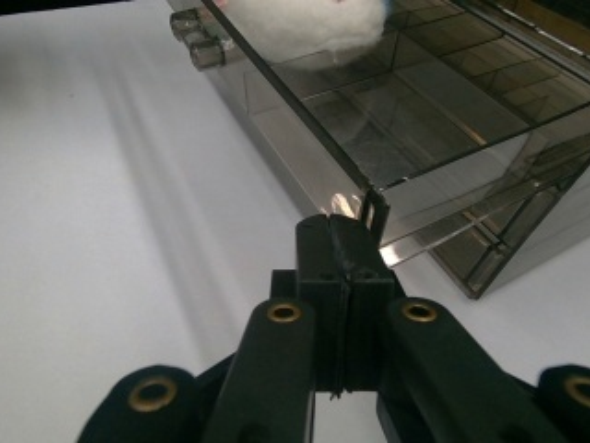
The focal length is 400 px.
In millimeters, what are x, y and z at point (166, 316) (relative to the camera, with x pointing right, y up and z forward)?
(-55, -41, 173)

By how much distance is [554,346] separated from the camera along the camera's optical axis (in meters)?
0.17

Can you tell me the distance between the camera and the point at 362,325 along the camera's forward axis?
7.6cm

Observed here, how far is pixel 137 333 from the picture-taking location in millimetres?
167

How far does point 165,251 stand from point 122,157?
0.247 ft

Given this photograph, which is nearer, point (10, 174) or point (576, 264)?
point (576, 264)

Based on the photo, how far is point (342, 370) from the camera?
0.08m

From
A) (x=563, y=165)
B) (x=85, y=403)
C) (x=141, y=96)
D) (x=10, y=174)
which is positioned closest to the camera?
(x=563, y=165)

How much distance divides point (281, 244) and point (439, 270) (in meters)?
0.08

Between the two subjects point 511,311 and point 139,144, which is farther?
point 139,144

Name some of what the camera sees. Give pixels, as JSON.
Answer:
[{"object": "toy", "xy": [310, 23]}]

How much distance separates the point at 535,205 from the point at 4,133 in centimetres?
28.3

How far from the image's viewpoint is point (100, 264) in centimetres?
18.7

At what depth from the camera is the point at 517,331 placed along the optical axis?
176 mm

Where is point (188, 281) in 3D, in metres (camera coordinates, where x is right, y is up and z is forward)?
(-0.049, -0.028, 0.184)

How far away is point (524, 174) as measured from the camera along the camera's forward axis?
0.442 feet

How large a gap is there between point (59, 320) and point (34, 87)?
185 mm

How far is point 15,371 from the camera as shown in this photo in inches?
6.12
